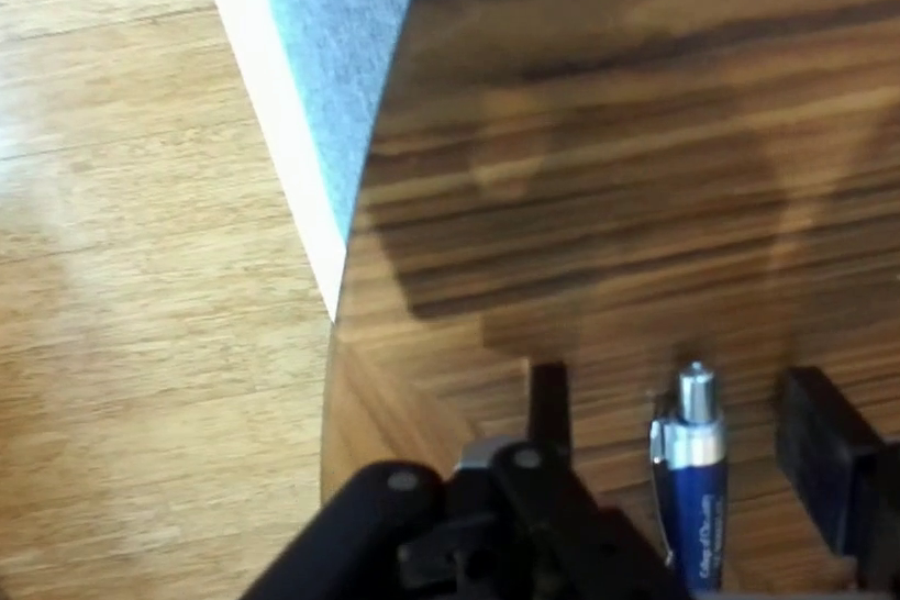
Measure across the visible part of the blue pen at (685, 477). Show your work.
Real size: about 1.5 cm
Opposite edges: (654, 481), (726, 474)
Size in the image = sqrt((726 - 654)^2 + (481 - 474)^2) = 72 px
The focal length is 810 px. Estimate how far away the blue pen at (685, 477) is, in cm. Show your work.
Depth = focal length * real size / size in the image = 810 * 1.5 / 72 = 16.9 cm
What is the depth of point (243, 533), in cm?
137.7
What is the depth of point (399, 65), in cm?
13.0
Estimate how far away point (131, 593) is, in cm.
142.2
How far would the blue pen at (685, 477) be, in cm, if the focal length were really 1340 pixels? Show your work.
Depth = focal length * real size / size in the image = 1340 * 1.5 / 72 = 27.9 cm
